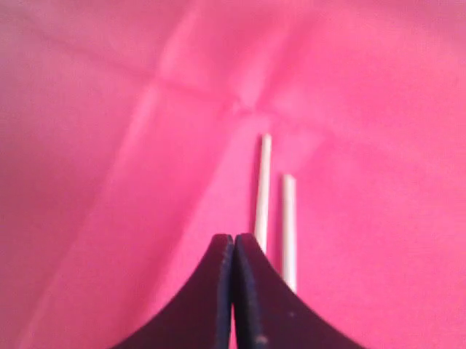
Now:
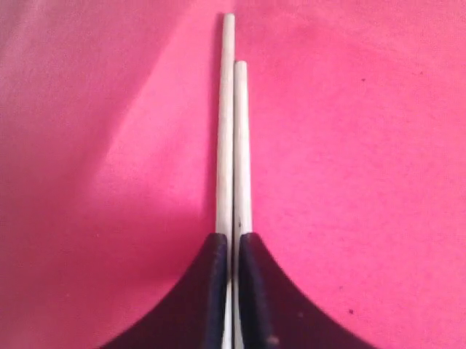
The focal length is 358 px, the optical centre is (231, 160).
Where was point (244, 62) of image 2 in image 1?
[284, 173]
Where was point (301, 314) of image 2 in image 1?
on the gripper
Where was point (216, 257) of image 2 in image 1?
on the gripper
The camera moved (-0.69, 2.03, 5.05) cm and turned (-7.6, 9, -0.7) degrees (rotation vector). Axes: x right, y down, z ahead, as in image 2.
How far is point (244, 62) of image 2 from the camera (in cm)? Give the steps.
Same point in image 1: (284, 173)
Lens distortion: small
Without the rotation = (284, 173) rotated by (7.6, -9, 0.7) degrees = (228, 126)
Disparity in y = 126 − 62 = 64 px
Pixels from centre = 126 − 160 = -34 px
Depth = (focal length × move down − pixels from centre × move ahead) / disparity = (358 × 2.03 − (-34) × 5.05) / 64 = (726.74 − (-171.7)) / 64 = 898.44 / 64 = 14.0 cm
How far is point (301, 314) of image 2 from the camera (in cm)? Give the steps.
Same point in image 1: it moves with the camera, so can't triangulate
Estimated depth ≈ 7.2 cm
